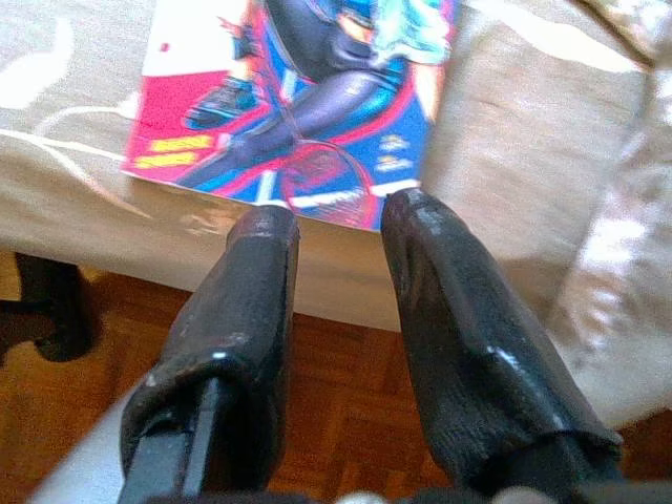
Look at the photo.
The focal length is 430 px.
1. From the camera's point of view, is the point at 138,272 more than 5 inches away?
A. Yes
B. No
A. Yes
2. What's the range from the camera to the point at 203,191?
A. 12.7 inches
B. 19.1 inches
C. 8.5 inches
D. 5.7 inches
C. 8.5 inches
3. Is the camera more than 4 inches away from the point at 574,324?
A. No
B. Yes
B. Yes
4. Is the point at 83,125 at less than 4.1 inches from the camera?
A. Yes
B. No
B. No
5. For this image, determine the depth of the point at 89,147.
A. 3.9 inches
B. 8.7 inches
C. 5.8 inches
D. 2.6 inches
B. 8.7 inches
6. Judge whether the point at 503,90 lies more than 17 inches away from the camera.
A. Yes
B. No
B. No
7. what is distance of the point at 529,139 to the camera
A. 4.2 inches
B. 8.7 inches
B. 8.7 inches
